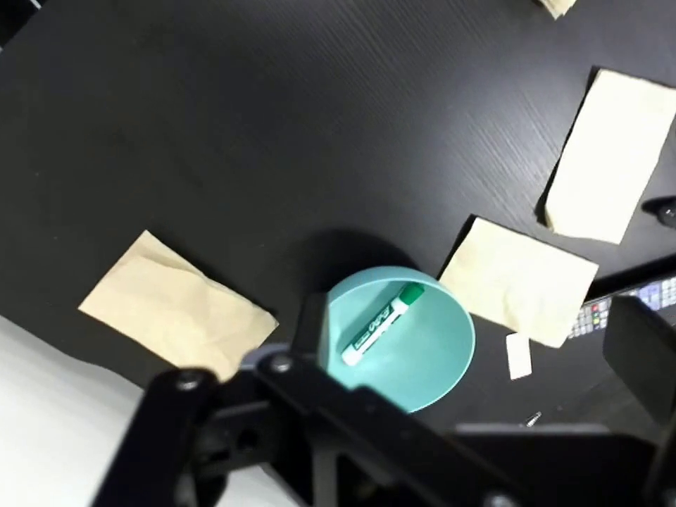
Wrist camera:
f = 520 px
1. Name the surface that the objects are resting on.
A black wood-grain tabletop
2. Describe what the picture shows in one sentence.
A green and white marker lies in a turquoise bowl on a black surface, with folded tan cloths or napkins around it and a black gripper in the foreground.
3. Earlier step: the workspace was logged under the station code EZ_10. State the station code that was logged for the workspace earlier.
EZ_10
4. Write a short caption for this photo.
A robot gripper reaches toward a bowl on a dark table.
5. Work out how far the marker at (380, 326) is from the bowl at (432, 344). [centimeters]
Roughly 7.2 cm.
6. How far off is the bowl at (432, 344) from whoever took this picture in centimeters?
Roughly 56.5 cm.
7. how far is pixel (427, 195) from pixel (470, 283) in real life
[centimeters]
Roughly 11.9 cm.
